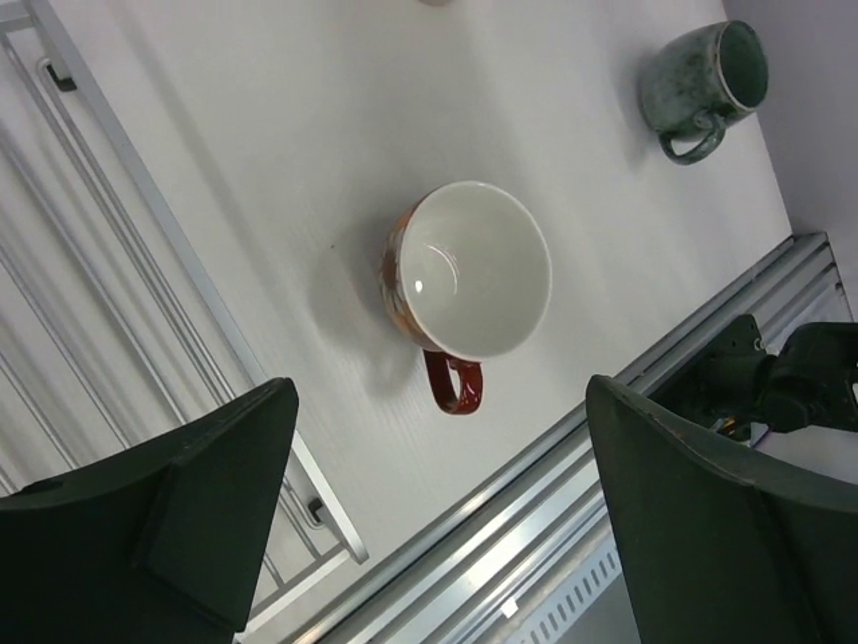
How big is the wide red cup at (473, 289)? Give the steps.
Real size ≈ 11.0 cm
Edge pixels: (424, 197), (507, 352)
Apparent size = √((507 - 424)² + (352 - 197)²) = 176 px
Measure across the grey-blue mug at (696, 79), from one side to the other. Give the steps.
Real size ≈ 9.3 cm
Edge pixels: (665, 47), (736, 120)
Apparent size = √((736 - 665)² + (120 - 47)²) = 102 px
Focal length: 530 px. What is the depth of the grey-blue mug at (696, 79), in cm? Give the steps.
Distance = focal length · real size / apparent size = 530 · 9.3 / 102 = 48.3 cm
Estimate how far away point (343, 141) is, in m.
0.364
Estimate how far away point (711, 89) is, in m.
0.444
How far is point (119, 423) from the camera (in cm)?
29.3
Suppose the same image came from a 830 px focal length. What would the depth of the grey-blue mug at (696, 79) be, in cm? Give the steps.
Distance = focal length · real size / apparent size = 830 · 9.3 / 102 = 75.7 cm
